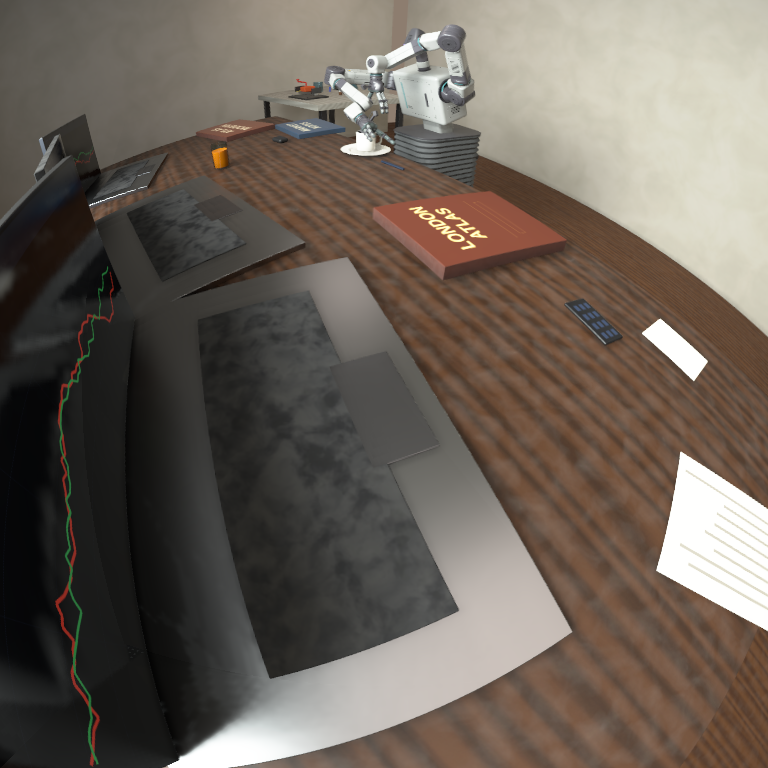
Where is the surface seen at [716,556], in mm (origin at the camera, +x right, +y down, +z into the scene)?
(579, 301, 443)

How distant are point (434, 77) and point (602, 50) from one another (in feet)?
7.944

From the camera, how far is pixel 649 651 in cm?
36.6

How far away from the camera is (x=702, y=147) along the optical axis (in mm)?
1941

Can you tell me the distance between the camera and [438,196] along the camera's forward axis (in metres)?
1.216

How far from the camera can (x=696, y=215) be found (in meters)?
2.308

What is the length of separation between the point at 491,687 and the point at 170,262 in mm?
1119

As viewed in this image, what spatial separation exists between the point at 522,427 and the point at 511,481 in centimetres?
10.7

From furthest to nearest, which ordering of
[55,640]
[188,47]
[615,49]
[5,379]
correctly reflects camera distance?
[188,47] > [615,49] > [5,379] > [55,640]

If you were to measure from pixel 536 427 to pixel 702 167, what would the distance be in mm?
3336

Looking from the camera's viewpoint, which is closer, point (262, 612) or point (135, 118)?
point (262, 612)

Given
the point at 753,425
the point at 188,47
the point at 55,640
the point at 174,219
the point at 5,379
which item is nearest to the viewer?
the point at 55,640

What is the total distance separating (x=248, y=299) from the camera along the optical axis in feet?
2.563

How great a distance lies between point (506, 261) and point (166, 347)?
2.739 ft

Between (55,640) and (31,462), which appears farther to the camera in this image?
(31,462)

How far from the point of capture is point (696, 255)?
8.139 ft

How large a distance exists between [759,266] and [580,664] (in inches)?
139.30

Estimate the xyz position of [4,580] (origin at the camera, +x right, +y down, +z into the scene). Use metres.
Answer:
(-0.309, 0.160, 0.172)

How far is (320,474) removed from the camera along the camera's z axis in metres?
0.529

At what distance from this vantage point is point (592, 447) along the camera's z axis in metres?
0.594

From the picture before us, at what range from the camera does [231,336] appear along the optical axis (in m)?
0.701

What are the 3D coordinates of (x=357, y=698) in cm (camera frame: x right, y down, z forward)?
(-3.1, 36.4, 34.1)
